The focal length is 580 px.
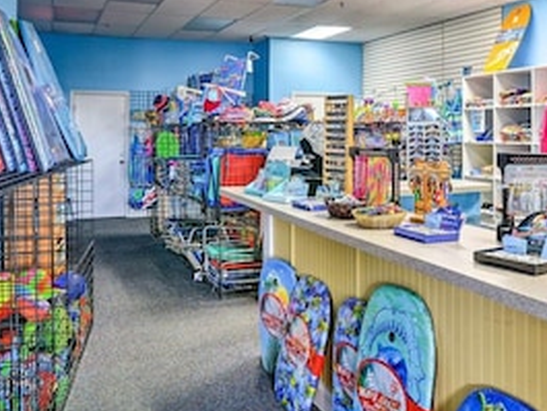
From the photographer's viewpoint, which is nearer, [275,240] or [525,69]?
[275,240]

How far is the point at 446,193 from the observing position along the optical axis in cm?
246

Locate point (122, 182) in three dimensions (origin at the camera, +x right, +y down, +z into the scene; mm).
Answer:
(-2784, -496, 11114)

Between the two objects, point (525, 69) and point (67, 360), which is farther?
point (525, 69)

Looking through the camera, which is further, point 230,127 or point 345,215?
point 230,127

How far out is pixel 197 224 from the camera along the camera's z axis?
729 cm

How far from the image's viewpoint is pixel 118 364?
4.01 metres

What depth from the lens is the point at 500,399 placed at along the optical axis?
1.80 metres

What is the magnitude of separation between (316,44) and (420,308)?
8648 millimetres

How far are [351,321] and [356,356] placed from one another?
0.52ft

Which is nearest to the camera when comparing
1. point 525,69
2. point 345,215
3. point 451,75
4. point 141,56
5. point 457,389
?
point 457,389

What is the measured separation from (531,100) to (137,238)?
18.8 feet

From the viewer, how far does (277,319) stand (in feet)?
11.4

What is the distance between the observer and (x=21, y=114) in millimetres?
2382

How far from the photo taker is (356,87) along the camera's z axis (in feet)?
34.5

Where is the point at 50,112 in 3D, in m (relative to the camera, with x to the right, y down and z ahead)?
(-1.04, -0.45, 2.76)

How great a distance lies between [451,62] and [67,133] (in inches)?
260

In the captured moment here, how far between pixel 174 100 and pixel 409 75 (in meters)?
3.93

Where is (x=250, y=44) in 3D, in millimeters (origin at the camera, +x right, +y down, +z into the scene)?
(-398, -3046, 10539)

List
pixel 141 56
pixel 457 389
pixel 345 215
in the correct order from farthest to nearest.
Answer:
pixel 141 56 > pixel 345 215 > pixel 457 389

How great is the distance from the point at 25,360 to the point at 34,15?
23.0ft

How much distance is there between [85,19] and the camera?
876 cm

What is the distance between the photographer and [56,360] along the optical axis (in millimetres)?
3400
